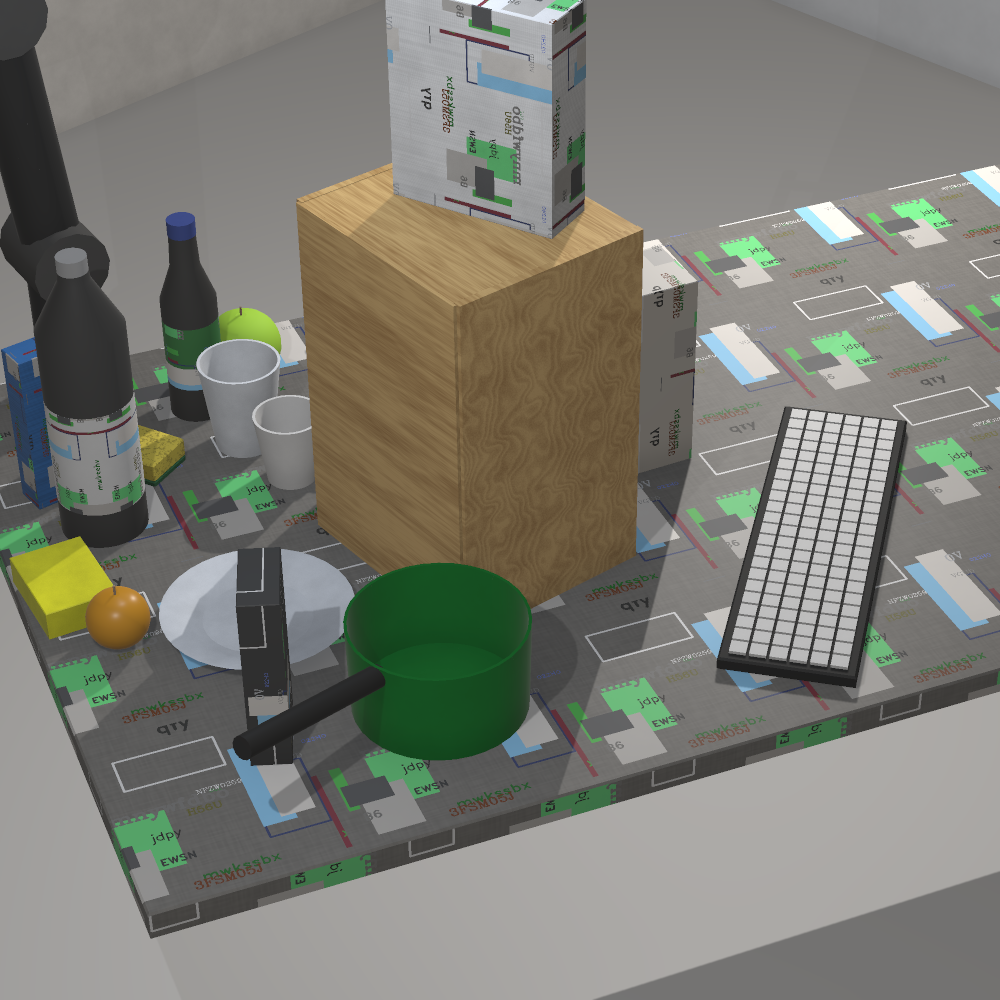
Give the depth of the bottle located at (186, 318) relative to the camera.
Approximately 8.6 feet.
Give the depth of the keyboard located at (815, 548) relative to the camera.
Approximately 8.1 feet.
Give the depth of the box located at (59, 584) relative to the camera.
Approximately 7.9 feet.
